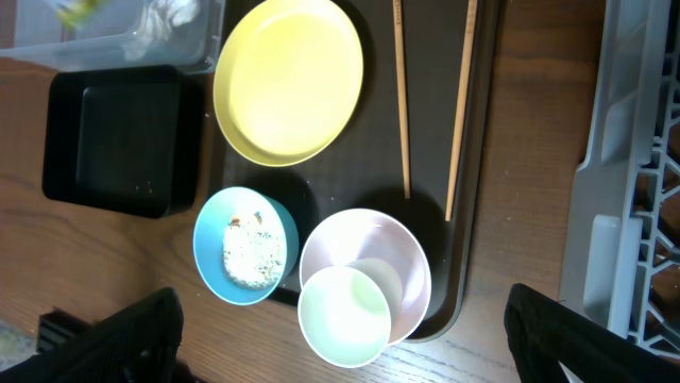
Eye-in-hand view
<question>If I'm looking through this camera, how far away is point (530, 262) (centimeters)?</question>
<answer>28.8</answer>
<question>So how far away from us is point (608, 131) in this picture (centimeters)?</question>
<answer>21.8</answer>
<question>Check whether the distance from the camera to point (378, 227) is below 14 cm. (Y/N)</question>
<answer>N</answer>
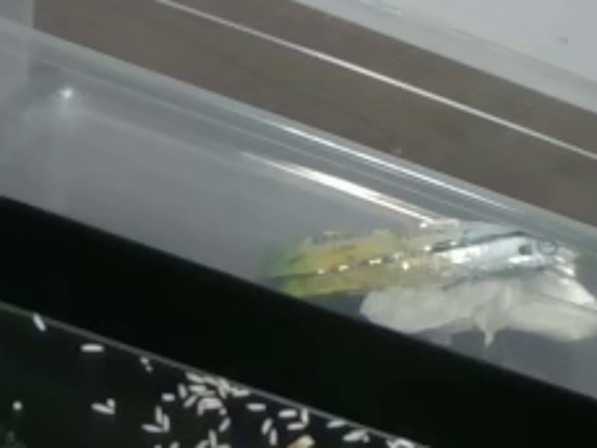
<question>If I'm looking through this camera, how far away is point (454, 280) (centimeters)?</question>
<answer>30.7</answer>
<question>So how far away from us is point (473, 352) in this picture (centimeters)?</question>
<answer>31.9</answer>
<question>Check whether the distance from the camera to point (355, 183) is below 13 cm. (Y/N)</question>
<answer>N</answer>
